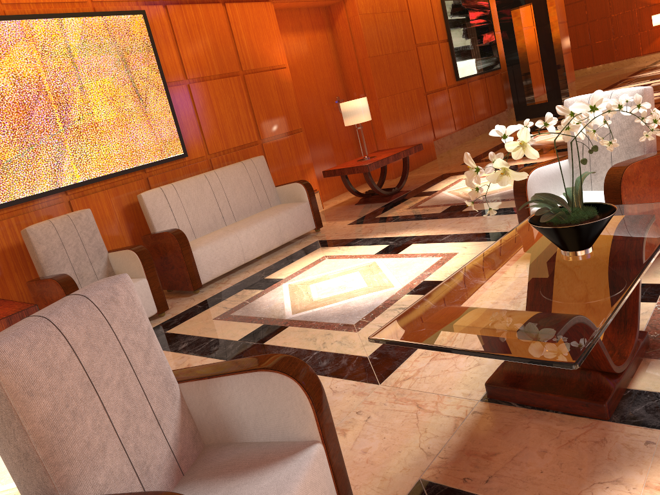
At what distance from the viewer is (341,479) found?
1.80m

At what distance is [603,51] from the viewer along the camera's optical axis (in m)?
21.0

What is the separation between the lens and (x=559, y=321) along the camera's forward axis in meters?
1.77

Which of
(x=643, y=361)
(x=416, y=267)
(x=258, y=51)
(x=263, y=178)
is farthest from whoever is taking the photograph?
(x=258, y=51)

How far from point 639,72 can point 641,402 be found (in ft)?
56.8

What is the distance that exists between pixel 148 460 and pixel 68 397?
1.02 feet

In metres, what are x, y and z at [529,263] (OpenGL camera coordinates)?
(0.81, -0.16, -2.32)

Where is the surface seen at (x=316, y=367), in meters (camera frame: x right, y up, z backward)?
(-0.07, -0.75, -3.00)

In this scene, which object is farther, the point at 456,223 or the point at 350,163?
the point at 350,163

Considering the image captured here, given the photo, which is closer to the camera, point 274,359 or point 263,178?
point 274,359

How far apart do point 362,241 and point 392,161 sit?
1.79m

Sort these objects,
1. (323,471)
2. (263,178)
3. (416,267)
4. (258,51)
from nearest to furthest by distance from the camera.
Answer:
(323,471) < (416,267) < (263,178) < (258,51)

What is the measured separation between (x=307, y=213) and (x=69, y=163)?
7.65 feet

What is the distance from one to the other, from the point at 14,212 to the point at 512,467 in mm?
4236

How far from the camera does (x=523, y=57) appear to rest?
1178 cm

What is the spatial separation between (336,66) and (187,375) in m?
7.15

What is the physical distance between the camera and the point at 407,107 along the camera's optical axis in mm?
8854

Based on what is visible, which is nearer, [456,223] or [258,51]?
[456,223]

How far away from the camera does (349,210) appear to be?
6.99m

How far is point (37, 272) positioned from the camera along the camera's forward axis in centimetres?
468

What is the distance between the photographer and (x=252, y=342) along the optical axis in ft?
11.7

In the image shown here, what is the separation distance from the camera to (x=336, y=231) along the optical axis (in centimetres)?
602

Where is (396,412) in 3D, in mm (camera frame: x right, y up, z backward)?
(281, -791, -2409)
